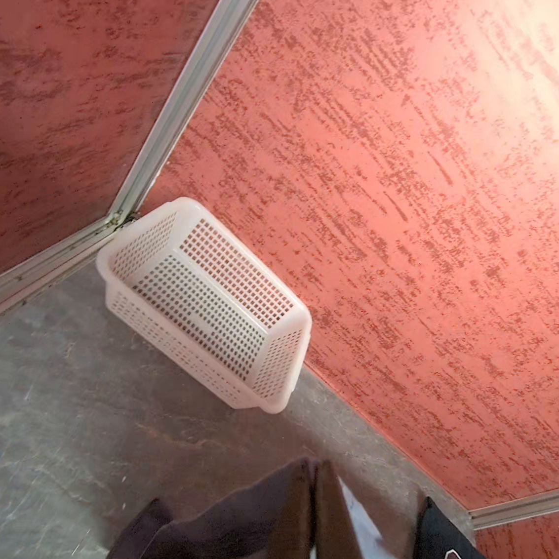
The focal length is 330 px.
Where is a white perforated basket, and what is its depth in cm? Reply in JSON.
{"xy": [192, 289], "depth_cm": 66.2}
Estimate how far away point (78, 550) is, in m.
0.367
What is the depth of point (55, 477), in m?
0.386
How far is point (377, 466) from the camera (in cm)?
77.8
